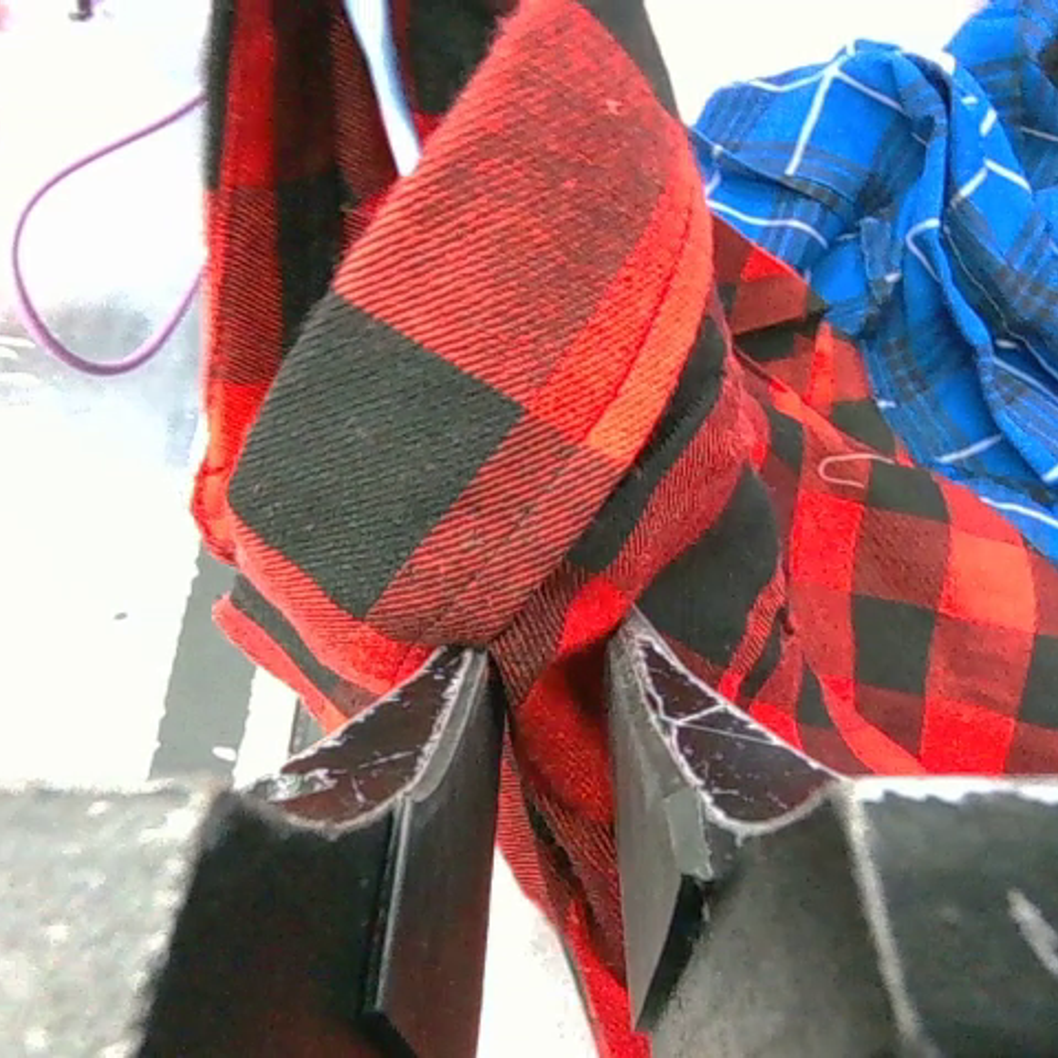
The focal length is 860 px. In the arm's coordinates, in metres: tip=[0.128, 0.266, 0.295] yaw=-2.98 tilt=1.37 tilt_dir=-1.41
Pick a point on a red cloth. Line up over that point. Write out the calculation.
Red cloth: at (523, 406)
Going straight down, the gripper lands at: (553, 629)
Gap right in the image: about -0.005 m
Gap up in the image: about 0.016 m
Image right, in the arm's axes = (cos(yaw), sin(yaw)) = (cos(-2.98), sin(-2.98)) = (-0.987, -0.161)
Image up, in the arm's axes = (-sin(yaw), cos(yaw)) = (0.161, -0.987)
Move = gap right * image right + gap up * image up = -0.005 * (-0.987, -0.161) + 0.016 * (0.161, -0.987) = (0.008, -0.015) m
New position = tip + move = (0.128, 0.266) + (0.008, -0.015) = (0.136, 0.251) m
Distance to move = sqrt(0.008^2 + (-0.015)^2) = 0.017 m
Lined up already (within 0.02 m)? 0.017 < 0.02, so yes
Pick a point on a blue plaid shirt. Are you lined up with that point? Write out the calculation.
Blue plaid shirt: at (1028, 342)
Going straight down, the gripper lands at: (553, 629)
Gap right in the image: about 0.264 m
Gap up in the image: about 0.257 m
Image right, in the arm's axes = (cos(yaw), sin(yaw)) = (cos(-2.98), sin(-2.98)) = (-0.987, -0.161)
Image up, in the arm's axes = (-sin(yaw), cos(yaw)) = (0.161, -0.987)
Move = gap right * image right + gap up * image up = 0.264 * (-0.987, -0.161) + 0.257 * (0.161, -0.987) = (-0.219, -0.296) m
New position = tip + move = (0.128, 0.266) + (-0.219, -0.296) = (-0.091, -0.030) m
Distance to move = sqrt((-0.219)^2 + (-0.296)^2) = 0.368 m
Lined up (within 0.02 m)? 0.368 >= 0.02, so no
